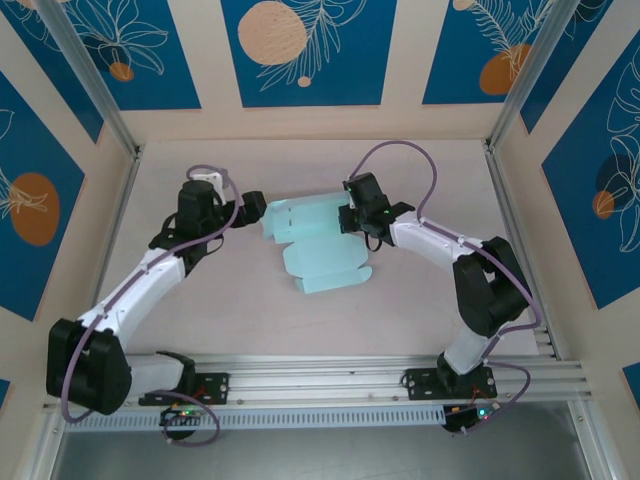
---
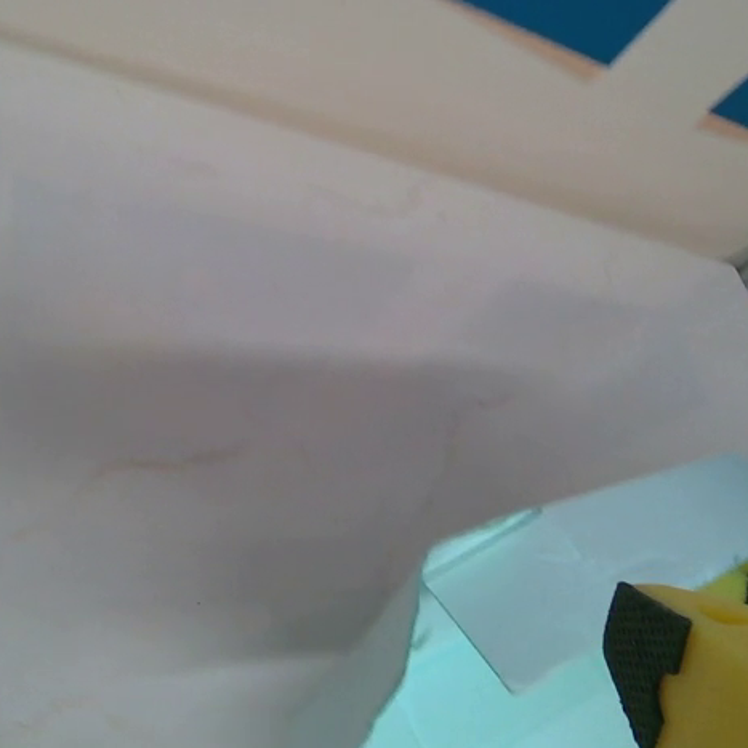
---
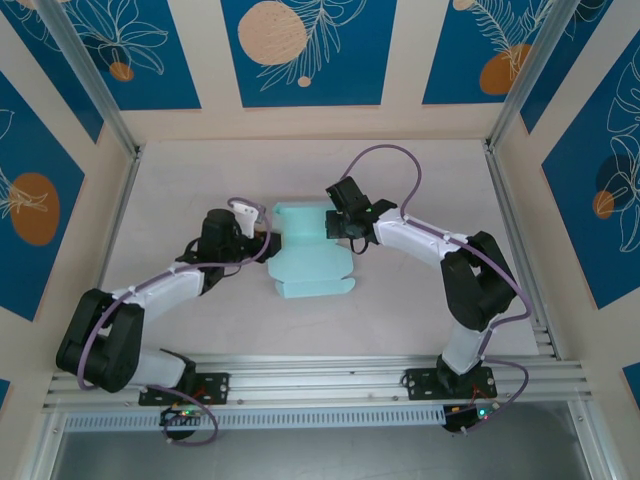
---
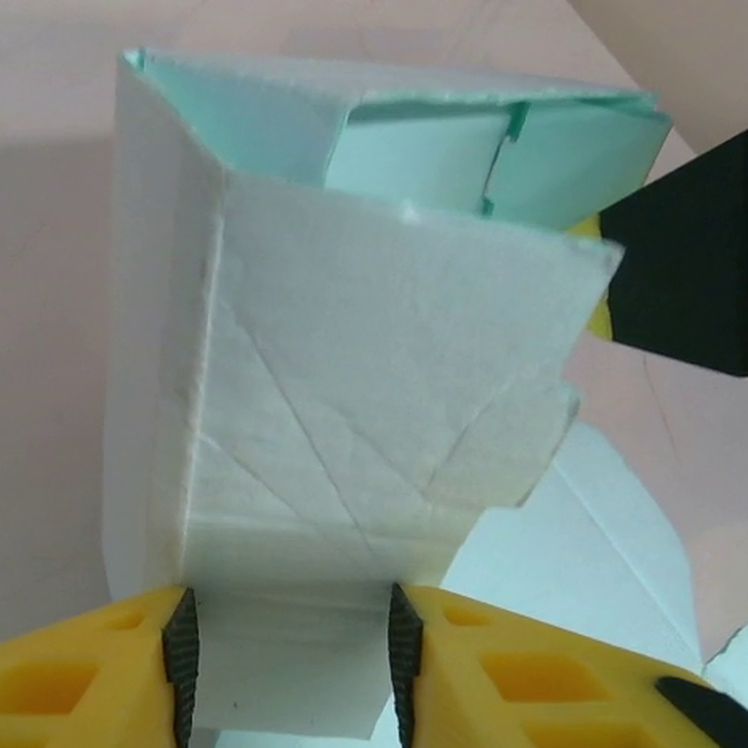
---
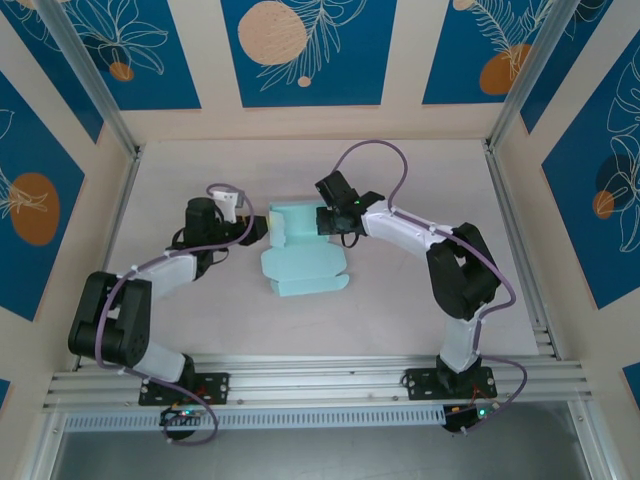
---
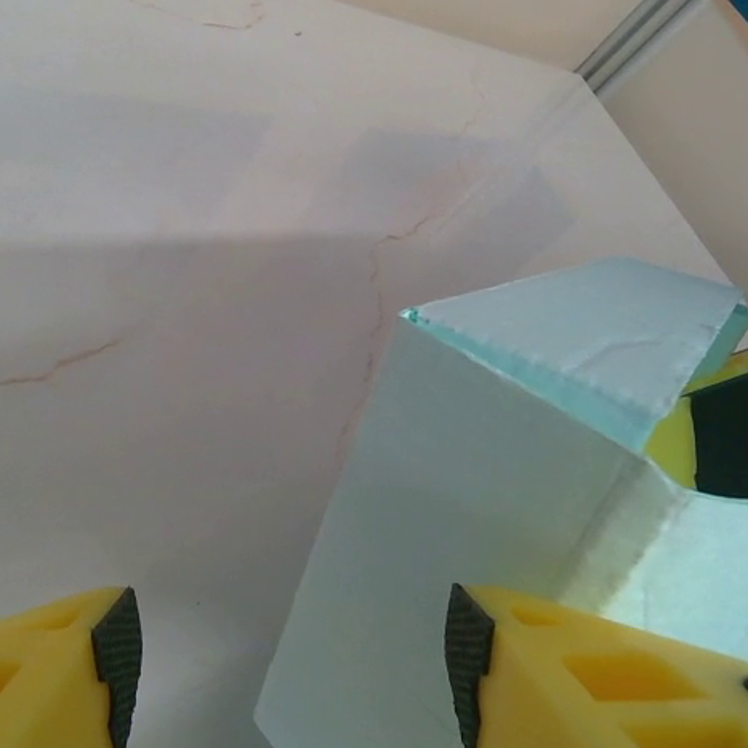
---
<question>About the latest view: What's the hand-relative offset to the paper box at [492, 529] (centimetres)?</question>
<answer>Right by 3.1 centimetres, up by 0.9 centimetres, forward by 0.9 centimetres</answer>
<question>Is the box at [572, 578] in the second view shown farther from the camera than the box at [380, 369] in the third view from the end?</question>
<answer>Yes</answer>
